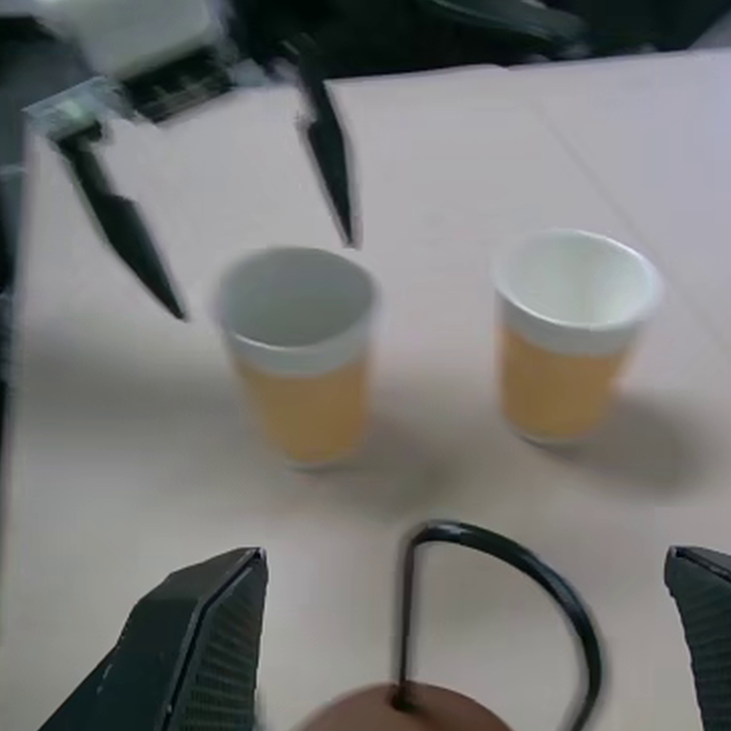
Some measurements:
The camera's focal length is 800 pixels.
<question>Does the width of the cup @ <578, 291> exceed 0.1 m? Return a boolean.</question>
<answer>False</answer>
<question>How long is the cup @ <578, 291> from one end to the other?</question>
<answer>Looks like 0.098 m.</answer>
